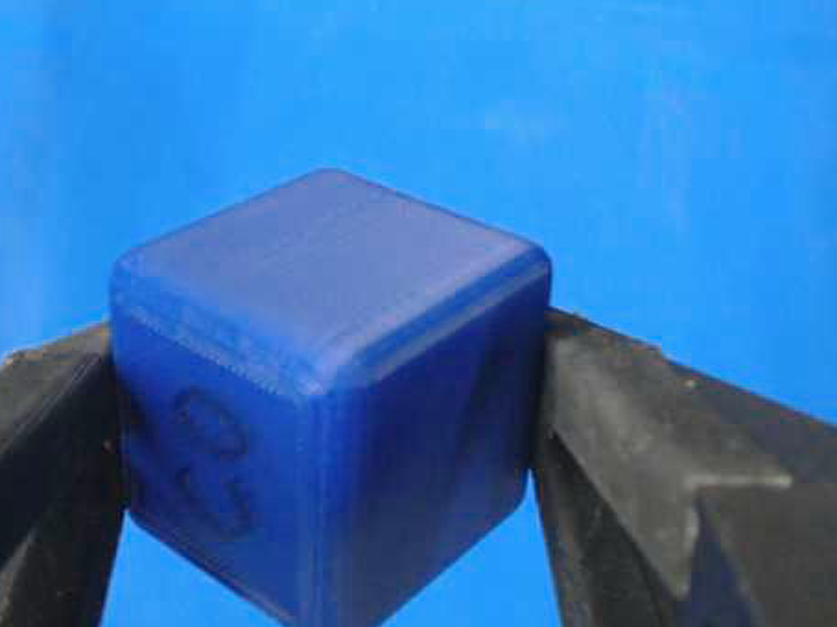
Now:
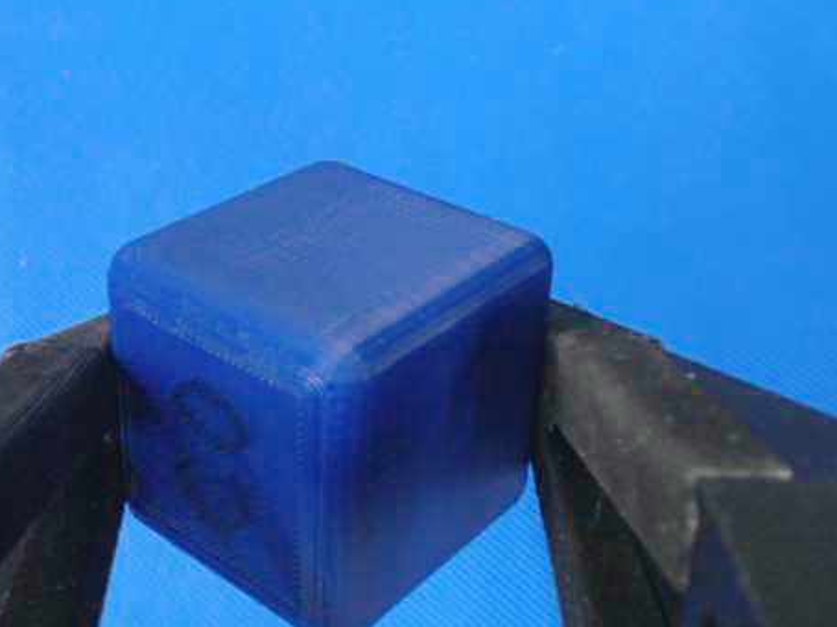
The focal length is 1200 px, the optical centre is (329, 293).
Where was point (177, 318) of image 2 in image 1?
moved
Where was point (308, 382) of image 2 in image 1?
moved
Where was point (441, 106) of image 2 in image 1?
hidden
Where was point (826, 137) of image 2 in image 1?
hidden
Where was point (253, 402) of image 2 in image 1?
moved
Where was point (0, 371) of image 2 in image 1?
on the gripper
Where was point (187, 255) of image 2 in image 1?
moved
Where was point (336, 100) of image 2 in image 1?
hidden
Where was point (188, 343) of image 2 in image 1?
moved
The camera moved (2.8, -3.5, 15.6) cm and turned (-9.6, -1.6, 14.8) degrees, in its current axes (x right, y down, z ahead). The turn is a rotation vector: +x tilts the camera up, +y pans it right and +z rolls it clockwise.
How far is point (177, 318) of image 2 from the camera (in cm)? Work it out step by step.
Same point in image 1: it moved, so can't triangulate
Depth ≈ 13.3 cm
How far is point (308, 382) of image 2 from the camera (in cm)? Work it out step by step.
Same point in image 1: it moved, so can't triangulate
Depth ≈ 12.1 cm
